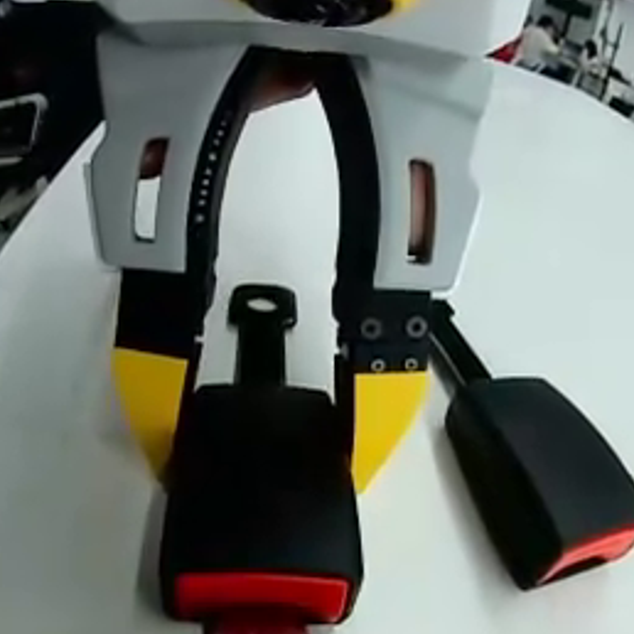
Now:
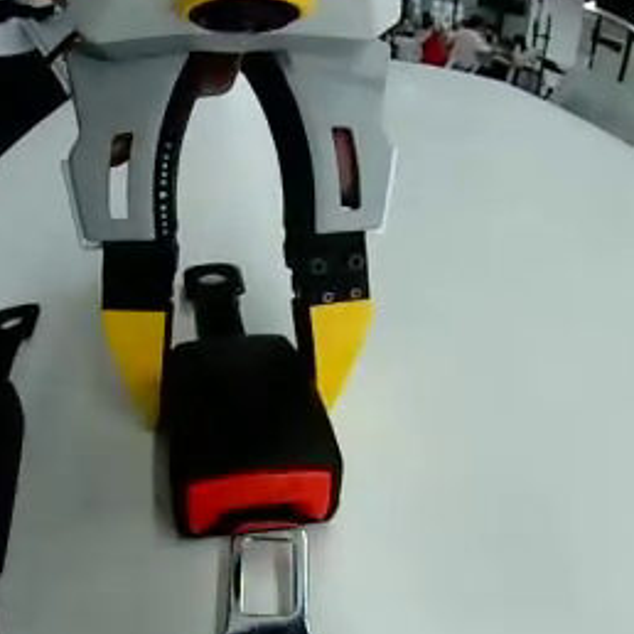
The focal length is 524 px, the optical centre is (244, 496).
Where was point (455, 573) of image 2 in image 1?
out of view
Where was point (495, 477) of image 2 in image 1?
out of view
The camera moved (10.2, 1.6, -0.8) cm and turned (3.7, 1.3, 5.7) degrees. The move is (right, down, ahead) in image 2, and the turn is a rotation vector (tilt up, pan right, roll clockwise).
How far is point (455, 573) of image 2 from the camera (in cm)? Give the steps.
Same point in image 1: out of view, so can't triangulate
Estimated depth ≈ 16.2 cm
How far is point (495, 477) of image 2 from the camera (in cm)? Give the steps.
Same point in image 1: out of view, so can't triangulate
Estimated depth ≈ 18.4 cm
